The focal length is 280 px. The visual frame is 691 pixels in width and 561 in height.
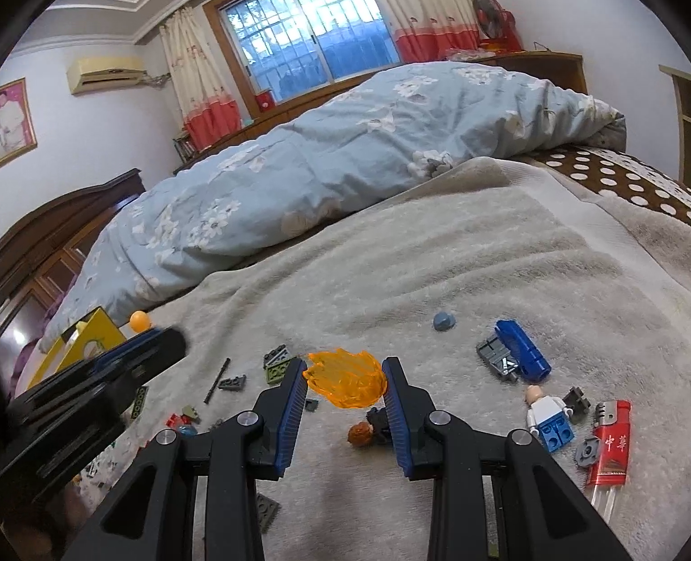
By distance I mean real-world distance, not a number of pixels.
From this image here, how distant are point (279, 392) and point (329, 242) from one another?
26.7 centimetres

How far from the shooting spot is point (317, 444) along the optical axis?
0.147 m

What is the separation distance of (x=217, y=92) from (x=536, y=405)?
2.680 metres

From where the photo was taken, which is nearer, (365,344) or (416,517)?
(416,517)

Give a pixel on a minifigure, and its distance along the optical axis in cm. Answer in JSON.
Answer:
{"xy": [549, 416], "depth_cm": 9.6}

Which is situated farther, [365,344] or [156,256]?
[156,256]

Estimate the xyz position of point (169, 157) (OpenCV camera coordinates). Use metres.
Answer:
(-1.612, -1.152, 1.987)

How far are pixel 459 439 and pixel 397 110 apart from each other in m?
0.480

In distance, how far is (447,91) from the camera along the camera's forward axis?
0.388m

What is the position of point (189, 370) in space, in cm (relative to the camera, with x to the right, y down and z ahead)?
(-16.6, 9.4, 25.1)

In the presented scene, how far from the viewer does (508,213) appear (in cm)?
25.0

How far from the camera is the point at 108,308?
0.464 metres

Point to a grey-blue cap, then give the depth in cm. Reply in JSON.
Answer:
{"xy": [444, 321], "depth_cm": 18.1}

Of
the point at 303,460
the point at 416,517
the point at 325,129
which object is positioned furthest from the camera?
the point at 325,129

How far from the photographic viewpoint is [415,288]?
22.5 centimetres

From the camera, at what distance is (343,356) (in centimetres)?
11.3

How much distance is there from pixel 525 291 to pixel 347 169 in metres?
0.293

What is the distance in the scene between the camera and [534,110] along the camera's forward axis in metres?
0.317

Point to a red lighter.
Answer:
[610,447]

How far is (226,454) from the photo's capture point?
5.8 centimetres
